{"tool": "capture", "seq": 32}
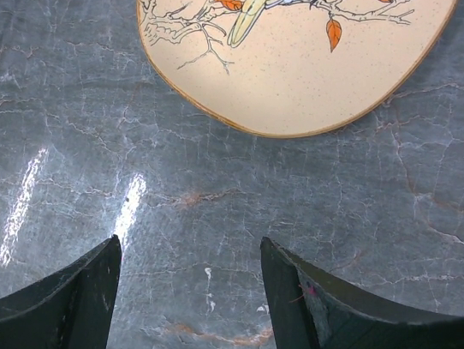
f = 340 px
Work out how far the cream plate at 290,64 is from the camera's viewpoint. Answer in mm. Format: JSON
{"result_mm": 229}
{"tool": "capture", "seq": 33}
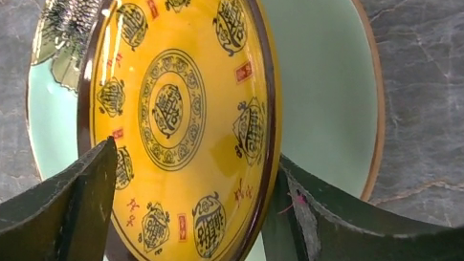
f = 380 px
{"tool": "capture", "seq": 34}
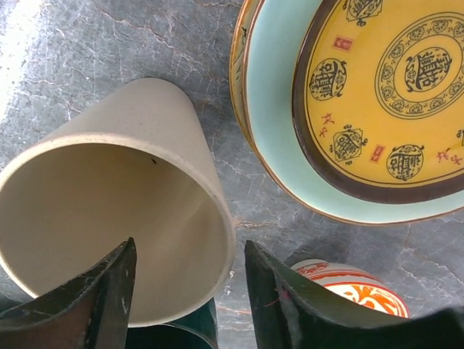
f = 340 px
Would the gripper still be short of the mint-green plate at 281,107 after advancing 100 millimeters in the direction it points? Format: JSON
{"result": false}
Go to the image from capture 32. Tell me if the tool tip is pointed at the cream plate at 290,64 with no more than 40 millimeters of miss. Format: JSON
{"result": false}
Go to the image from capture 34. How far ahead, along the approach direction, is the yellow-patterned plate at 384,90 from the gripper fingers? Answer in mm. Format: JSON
{"result_mm": 89}
